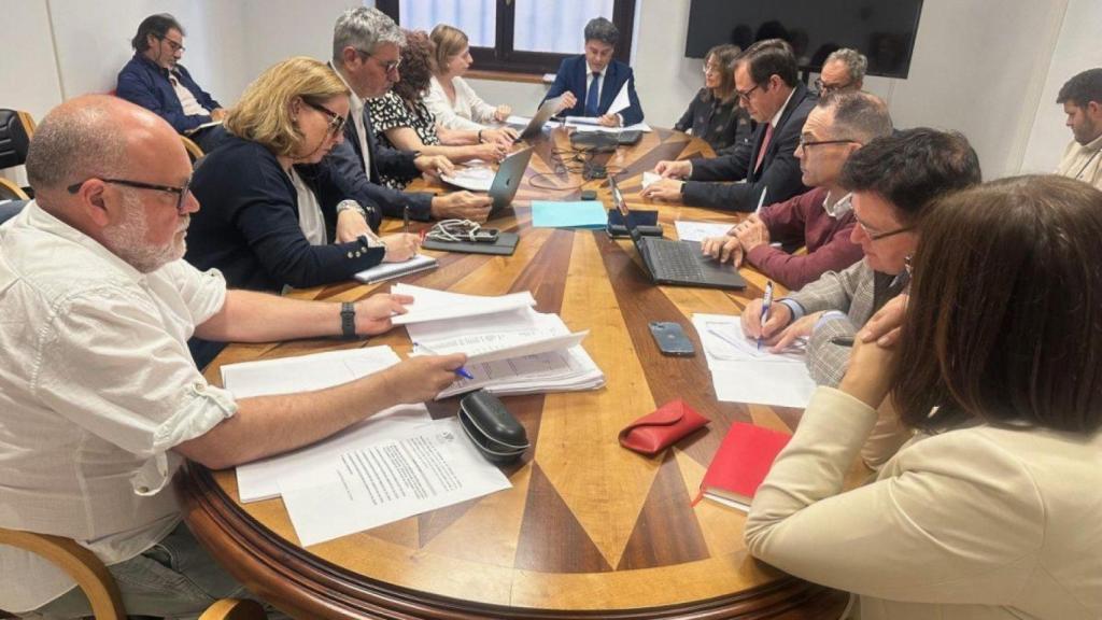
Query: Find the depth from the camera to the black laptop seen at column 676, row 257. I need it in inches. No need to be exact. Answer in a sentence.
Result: It's 78 inches away.
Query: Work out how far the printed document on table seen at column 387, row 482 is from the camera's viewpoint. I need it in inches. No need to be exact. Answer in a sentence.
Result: That's 45 inches.
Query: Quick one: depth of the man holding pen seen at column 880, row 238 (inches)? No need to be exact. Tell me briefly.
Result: Maybe 58 inches.
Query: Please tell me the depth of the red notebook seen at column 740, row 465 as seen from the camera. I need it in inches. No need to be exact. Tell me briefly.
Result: 47 inches or so.
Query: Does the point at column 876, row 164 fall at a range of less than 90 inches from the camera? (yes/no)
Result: Yes
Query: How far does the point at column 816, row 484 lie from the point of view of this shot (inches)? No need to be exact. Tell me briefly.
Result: 42 inches or so.
